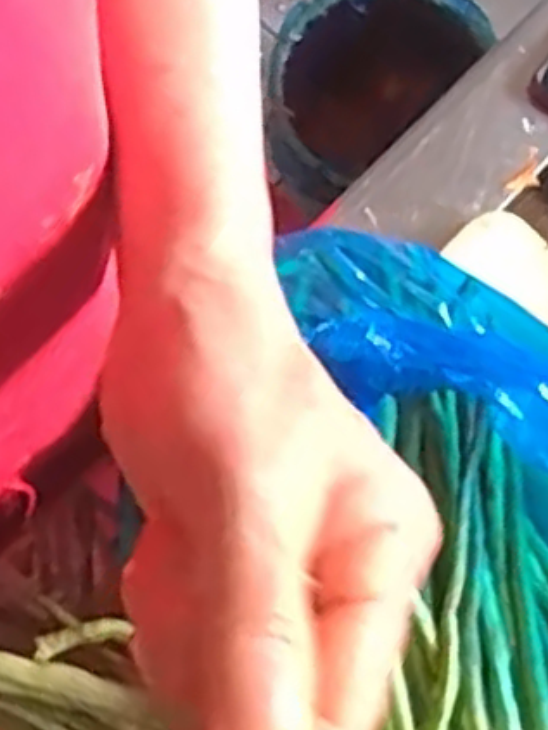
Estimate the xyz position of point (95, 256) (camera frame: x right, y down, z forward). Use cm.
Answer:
(-5.9, -3.6, 34.4)

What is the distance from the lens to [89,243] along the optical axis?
0.332 meters

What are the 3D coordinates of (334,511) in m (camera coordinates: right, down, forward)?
(0.014, 0.032, 0.248)

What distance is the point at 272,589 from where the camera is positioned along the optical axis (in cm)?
23.1

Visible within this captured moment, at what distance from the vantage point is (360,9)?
1107mm

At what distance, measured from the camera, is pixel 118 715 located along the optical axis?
239 millimetres

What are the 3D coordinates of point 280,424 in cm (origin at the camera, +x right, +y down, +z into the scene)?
(0.2, 1.3, 24.8)

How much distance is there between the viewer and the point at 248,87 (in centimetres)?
32.3

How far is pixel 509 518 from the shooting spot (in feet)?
1.597

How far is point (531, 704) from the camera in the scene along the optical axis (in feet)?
1.521

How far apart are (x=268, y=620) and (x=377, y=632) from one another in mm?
29

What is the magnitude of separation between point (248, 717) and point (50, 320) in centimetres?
16.6

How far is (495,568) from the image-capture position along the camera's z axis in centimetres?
47.6

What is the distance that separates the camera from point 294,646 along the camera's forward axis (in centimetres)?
23.2
